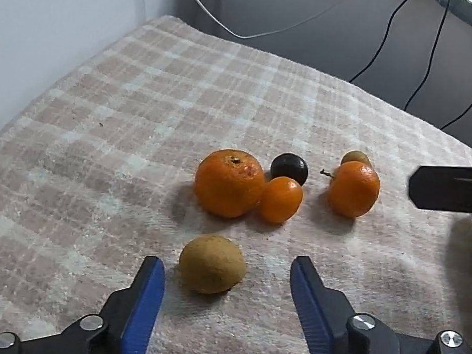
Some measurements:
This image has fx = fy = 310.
- If the arm on the image's left takes whichever of the two is further left, which does it take, the dark plum or the brown kiwi?
- The brown kiwi.
- If someone accidentally deleted half the image and the part of the pink checked cloth at <133, 112> vanished, which half went, right or left?
- Left.
- With left and right reversed by mistake, which of the dark plum or the brown kiwi would be picked as 'the one on the left'?
- The dark plum.
- With only the camera's flash as light, would the dark plum receive more flash light than the brown kiwi?
- No.
